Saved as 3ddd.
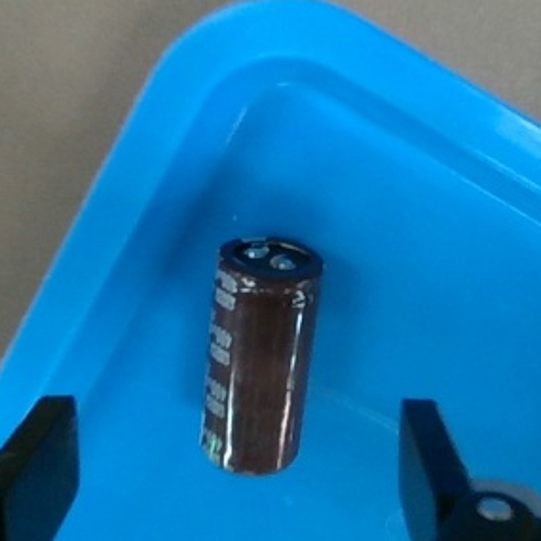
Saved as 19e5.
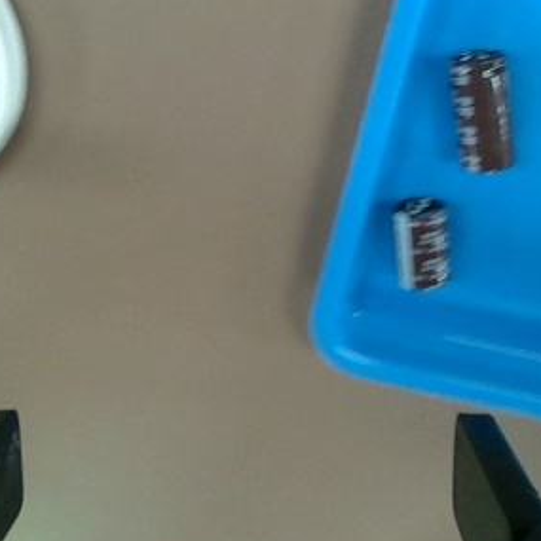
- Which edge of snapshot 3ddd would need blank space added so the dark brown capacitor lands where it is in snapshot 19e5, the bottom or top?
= bottom
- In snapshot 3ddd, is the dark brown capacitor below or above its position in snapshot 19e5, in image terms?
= below
